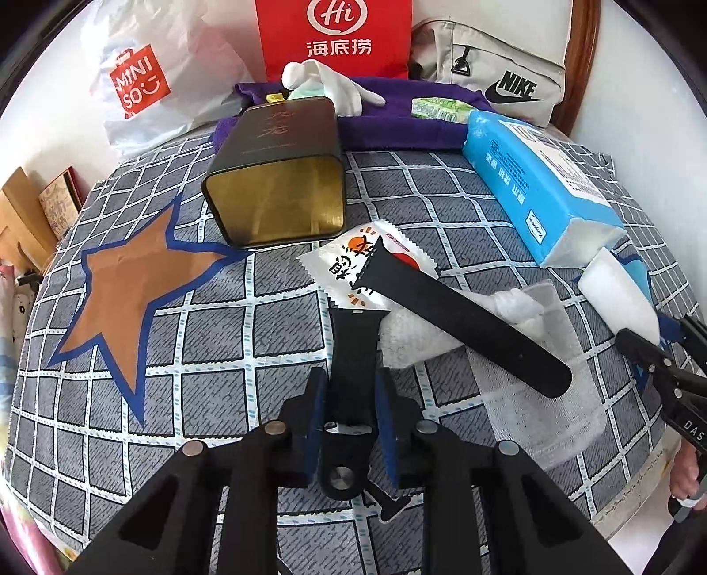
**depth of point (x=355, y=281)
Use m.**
0.152 m

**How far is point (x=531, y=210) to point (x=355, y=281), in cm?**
13.9 cm

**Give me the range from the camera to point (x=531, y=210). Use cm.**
15.5 cm

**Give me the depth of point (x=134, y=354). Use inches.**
5.0 in

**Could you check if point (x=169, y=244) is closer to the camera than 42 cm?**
Yes

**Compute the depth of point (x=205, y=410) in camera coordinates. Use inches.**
4.5 in

